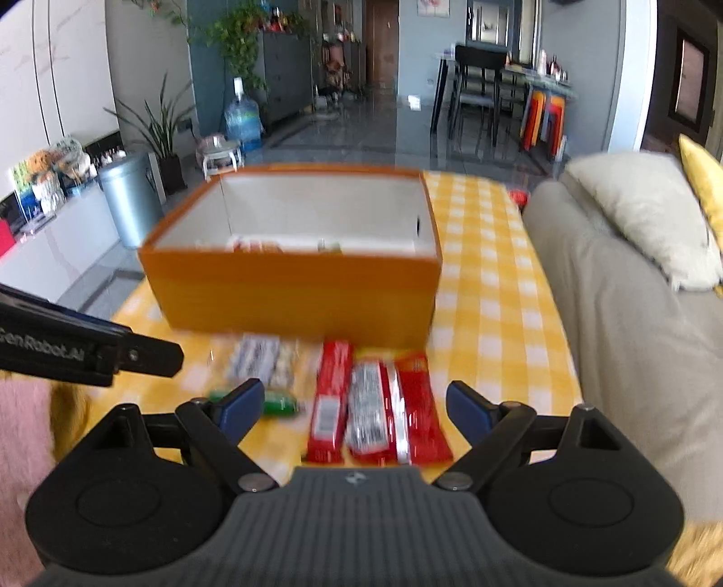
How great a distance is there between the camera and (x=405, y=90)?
404.8 cm

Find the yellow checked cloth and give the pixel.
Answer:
[488, 289]

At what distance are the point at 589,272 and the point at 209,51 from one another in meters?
2.755

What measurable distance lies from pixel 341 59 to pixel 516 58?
260.8cm

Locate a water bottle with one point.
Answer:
(242, 120)

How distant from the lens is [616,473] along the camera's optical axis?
1.91 inches

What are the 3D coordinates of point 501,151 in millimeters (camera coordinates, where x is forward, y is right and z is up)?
(2384, 1174, 1250)

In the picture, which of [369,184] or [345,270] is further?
[369,184]

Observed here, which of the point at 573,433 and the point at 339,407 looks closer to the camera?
the point at 573,433

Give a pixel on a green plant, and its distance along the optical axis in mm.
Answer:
(157, 127), 1470 mm

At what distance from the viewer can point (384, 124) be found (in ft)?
9.482

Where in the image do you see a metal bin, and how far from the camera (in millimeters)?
[128,199], 1144 millimeters

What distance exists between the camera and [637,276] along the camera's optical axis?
1.487 feet

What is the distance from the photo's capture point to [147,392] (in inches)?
11.60

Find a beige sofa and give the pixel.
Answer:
[632, 325]

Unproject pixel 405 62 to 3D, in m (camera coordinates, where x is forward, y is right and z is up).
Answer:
(3.760, 0.666, 3.351)

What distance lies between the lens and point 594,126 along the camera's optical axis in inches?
68.06

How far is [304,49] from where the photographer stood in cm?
278.7

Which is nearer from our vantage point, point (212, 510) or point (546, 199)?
point (212, 510)

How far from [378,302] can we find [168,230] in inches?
9.85

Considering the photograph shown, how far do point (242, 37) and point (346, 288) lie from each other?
2765mm

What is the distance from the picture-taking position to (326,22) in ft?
12.277
